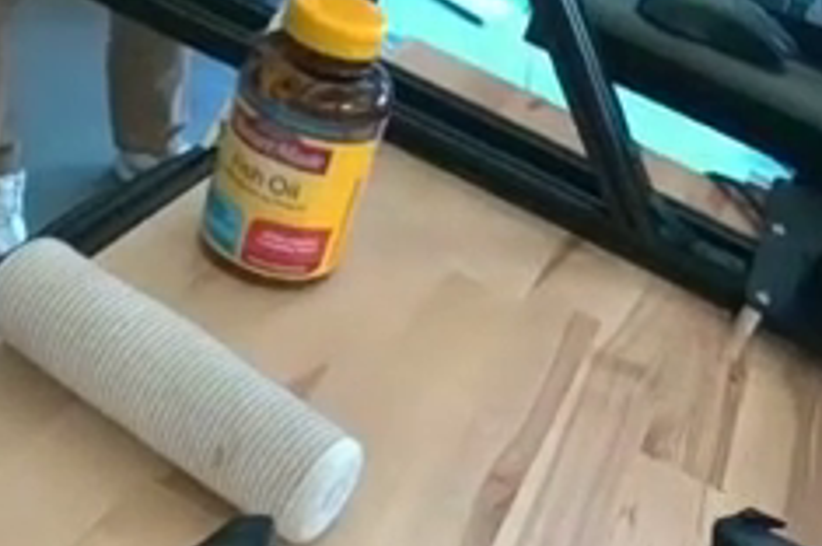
Question: Someone directly in front of the camera, looking back at it, wants to face the white roll. Should they turn right or left?
Answer: right

Question: Sorting detections by x ascending, would the white roll come after or before an object sitting exactly at the image centre?
Answer: before

